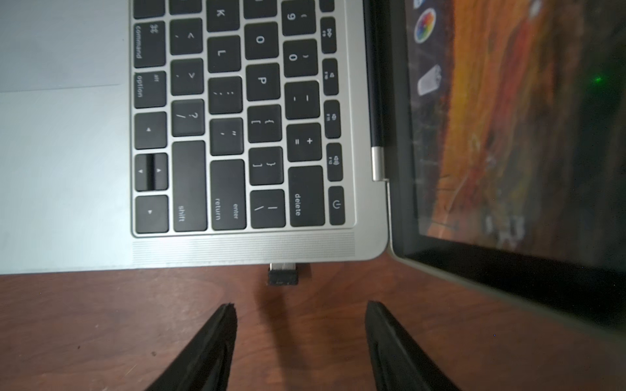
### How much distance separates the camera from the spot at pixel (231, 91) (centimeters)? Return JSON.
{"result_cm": 10.7}

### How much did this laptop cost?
Can't tell from the photo

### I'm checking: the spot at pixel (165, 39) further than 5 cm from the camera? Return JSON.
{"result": true}

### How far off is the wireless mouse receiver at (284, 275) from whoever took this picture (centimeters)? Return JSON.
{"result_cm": 10.7}

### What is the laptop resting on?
A brown wooden surface

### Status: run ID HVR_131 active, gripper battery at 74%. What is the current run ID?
The current run ID is HVR_131.

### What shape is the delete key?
Rectangular

